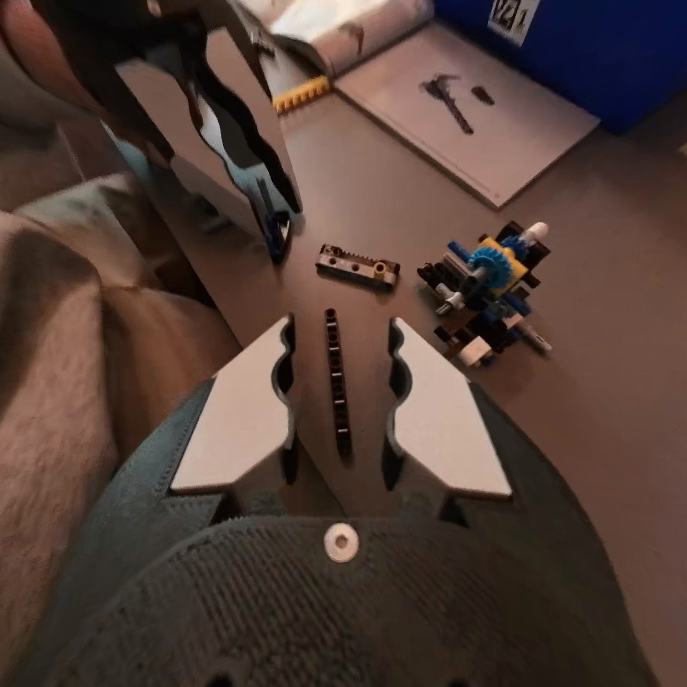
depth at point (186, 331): 200 mm
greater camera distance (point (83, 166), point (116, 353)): point (83, 166)
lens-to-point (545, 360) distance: 176 mm
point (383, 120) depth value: 238 mm
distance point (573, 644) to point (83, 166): 855 mm
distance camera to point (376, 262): 191 mm
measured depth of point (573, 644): 40 mm
